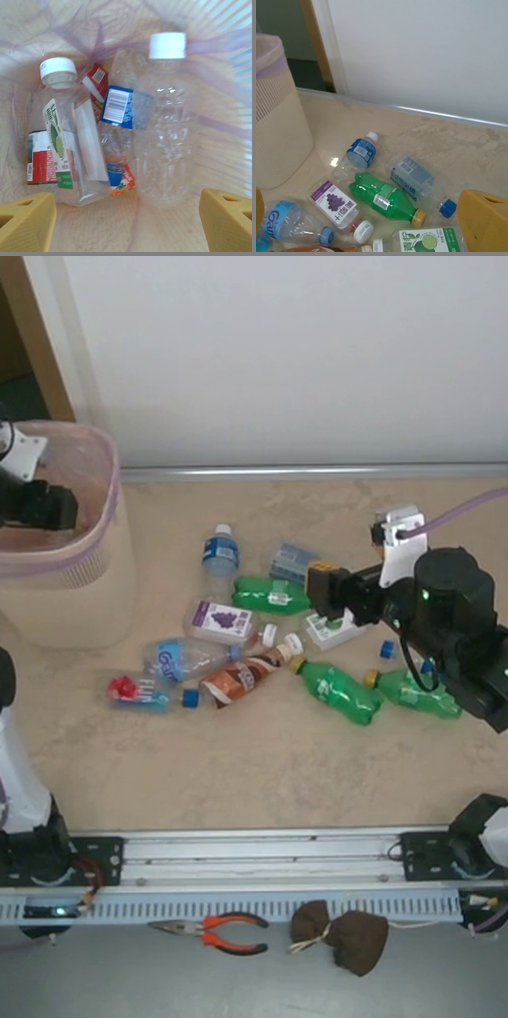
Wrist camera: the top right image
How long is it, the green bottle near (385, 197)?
roughly 15.4 cm
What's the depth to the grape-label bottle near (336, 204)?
roughly 41.9 cm
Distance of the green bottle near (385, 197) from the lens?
roughly 39.3 cm
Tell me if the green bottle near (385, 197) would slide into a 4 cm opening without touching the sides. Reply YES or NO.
NO
